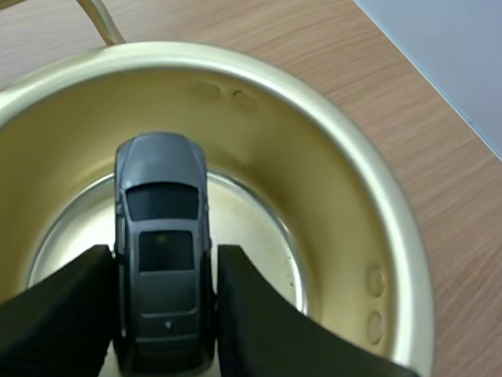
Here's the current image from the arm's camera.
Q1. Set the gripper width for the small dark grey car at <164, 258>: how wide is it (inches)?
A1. 1.0 in.

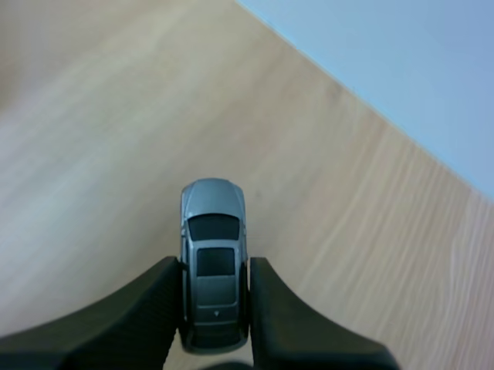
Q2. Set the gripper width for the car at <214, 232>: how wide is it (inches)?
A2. 0.9 in.

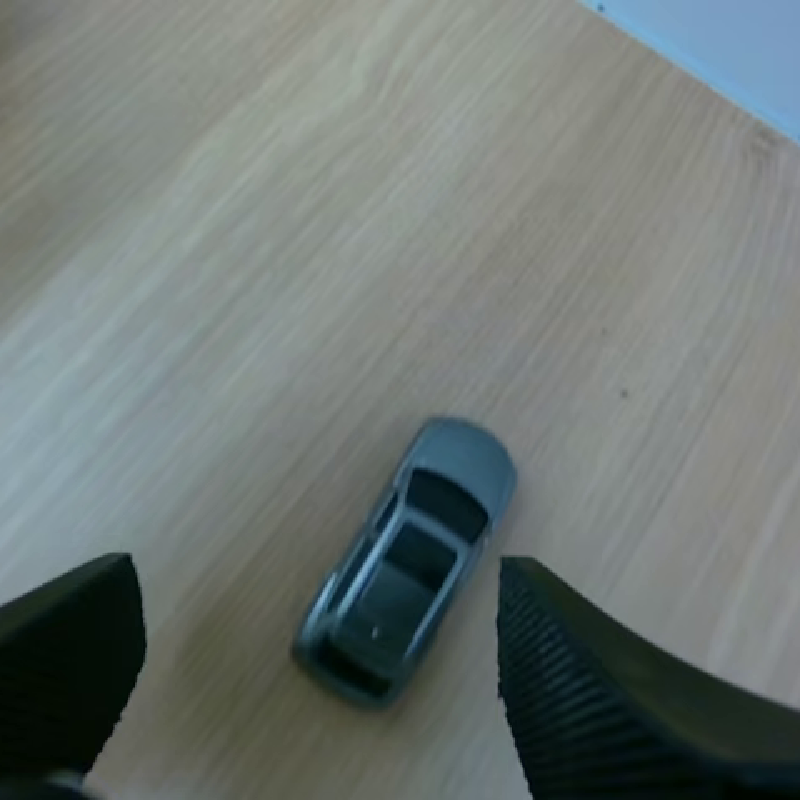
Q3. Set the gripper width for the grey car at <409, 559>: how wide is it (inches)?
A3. 0.9 in.

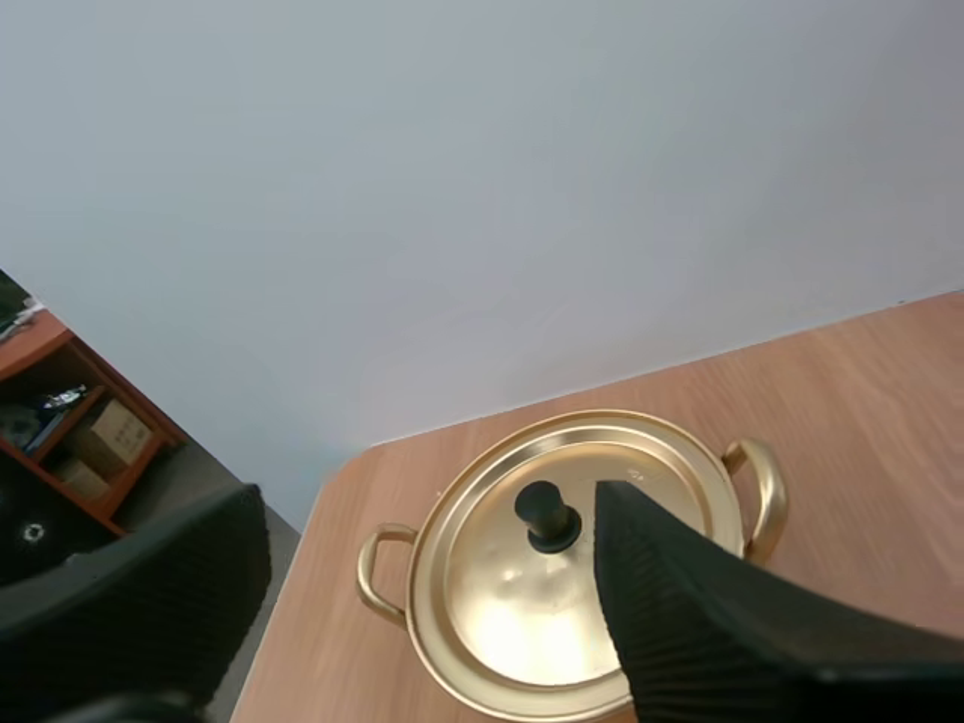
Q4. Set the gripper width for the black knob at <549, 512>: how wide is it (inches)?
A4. 0.9 in.

